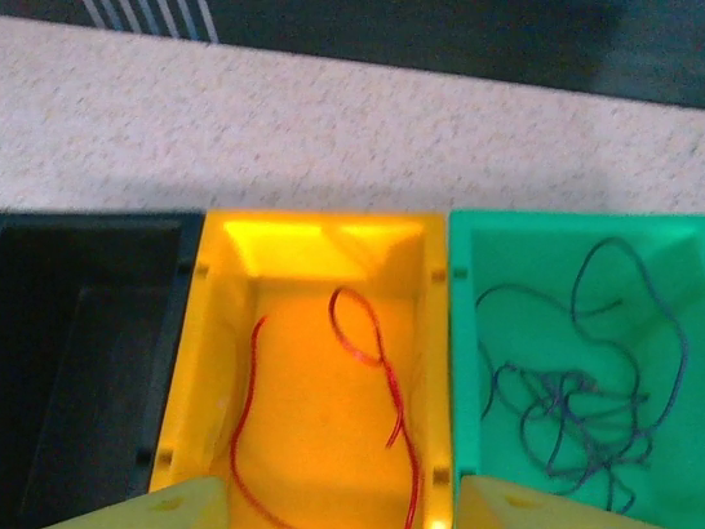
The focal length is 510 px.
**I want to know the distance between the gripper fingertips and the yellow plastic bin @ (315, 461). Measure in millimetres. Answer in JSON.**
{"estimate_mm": 189}

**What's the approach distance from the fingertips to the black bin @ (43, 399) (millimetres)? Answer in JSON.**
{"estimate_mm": 179}

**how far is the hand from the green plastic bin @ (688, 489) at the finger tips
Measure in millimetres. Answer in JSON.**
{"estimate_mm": 212}

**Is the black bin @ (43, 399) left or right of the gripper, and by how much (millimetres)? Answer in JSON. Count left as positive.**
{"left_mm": 177}

